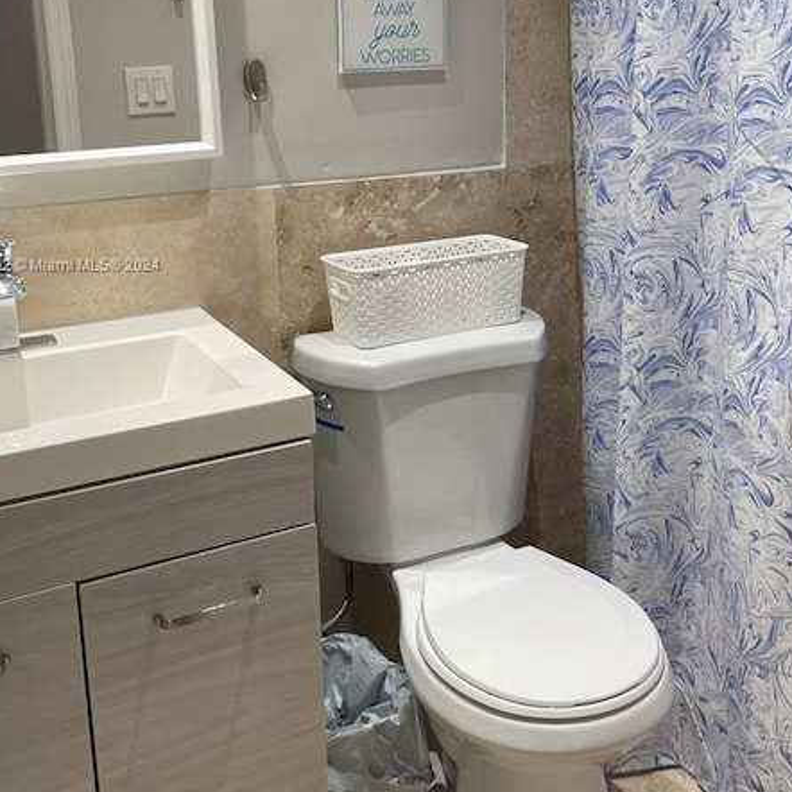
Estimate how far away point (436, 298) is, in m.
2.014
